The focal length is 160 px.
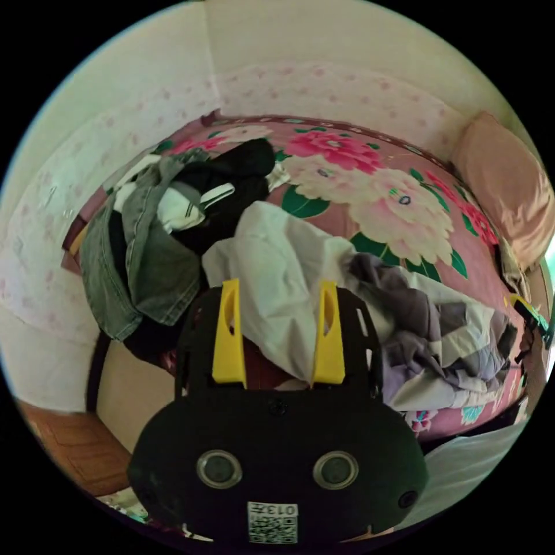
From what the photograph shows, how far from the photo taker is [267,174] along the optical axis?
1.530 ft

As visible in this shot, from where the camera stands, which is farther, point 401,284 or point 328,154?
point 328,154

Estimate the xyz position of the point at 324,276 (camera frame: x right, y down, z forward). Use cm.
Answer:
(8.2, -1.2, 28.9)

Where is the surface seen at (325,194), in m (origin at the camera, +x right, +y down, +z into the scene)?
(0.147, -0.283, 0.467)

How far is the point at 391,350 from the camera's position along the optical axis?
0.199m

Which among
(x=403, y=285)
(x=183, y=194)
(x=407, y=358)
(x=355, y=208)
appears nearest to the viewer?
(x=407, y=358)

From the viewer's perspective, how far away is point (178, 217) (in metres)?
0.337

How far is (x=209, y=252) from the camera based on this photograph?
322 millimetres

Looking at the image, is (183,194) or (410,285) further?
(183,194)

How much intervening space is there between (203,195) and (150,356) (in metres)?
0.433

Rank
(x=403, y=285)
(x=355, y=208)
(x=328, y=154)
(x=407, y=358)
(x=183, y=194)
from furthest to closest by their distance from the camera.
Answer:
(x=328, y=154) → (x=355, y=208) → (x=183, y=194) → (x=403, y=285) → (x=407, y=358)

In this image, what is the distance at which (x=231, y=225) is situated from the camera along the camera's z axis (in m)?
0.387

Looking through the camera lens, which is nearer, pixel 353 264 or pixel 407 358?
pixel 407 358

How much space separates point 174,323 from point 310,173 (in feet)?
2.116

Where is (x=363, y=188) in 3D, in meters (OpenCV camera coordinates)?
(0.310, -0.345, 0.494)

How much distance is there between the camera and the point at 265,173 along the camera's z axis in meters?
0.458

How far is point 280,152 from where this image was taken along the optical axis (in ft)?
2.091

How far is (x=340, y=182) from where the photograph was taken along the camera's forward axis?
0.506m

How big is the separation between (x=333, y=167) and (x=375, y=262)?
0.527 m

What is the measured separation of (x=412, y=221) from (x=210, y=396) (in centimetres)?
65.4

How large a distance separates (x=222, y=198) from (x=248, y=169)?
4.82 inches

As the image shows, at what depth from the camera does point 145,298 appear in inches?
9.71

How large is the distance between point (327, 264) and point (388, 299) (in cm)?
12.8
